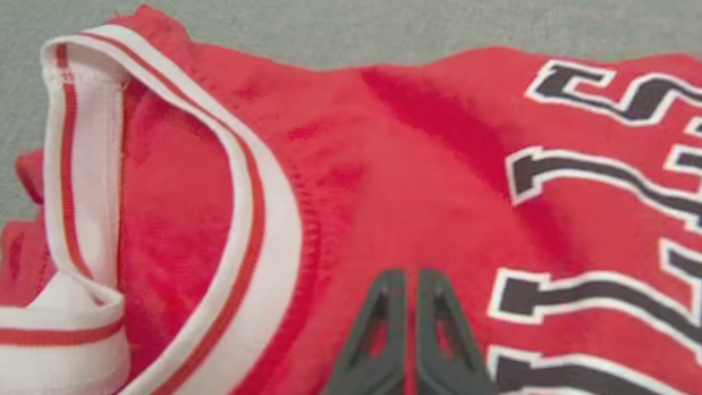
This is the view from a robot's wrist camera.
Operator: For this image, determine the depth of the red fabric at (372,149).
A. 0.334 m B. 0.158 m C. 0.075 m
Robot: B
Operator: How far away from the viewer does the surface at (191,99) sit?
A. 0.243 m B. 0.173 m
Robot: B
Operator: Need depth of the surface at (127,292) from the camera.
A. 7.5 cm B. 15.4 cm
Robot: B
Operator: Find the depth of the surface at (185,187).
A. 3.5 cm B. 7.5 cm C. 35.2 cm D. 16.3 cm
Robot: D
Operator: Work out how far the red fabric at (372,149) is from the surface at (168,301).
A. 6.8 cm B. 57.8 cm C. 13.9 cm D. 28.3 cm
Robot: A
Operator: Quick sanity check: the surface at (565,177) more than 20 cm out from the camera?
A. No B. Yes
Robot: A
